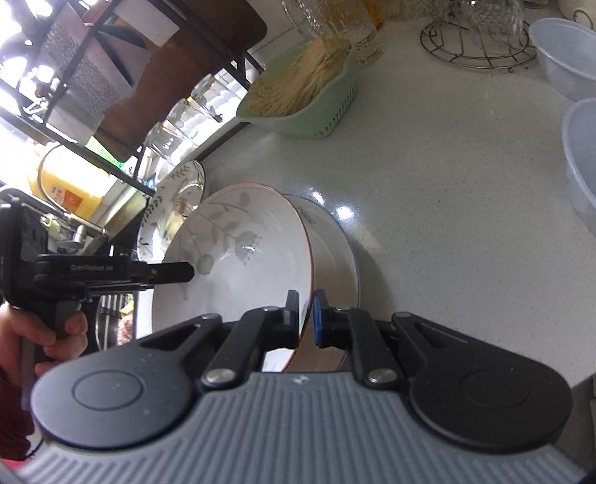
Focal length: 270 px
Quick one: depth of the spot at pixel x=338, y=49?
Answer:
Approximately 23.3 cm.
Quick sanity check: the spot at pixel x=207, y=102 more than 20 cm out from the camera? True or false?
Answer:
True.
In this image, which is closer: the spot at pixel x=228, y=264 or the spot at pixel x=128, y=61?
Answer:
The spot at pixel x=228, y=264.
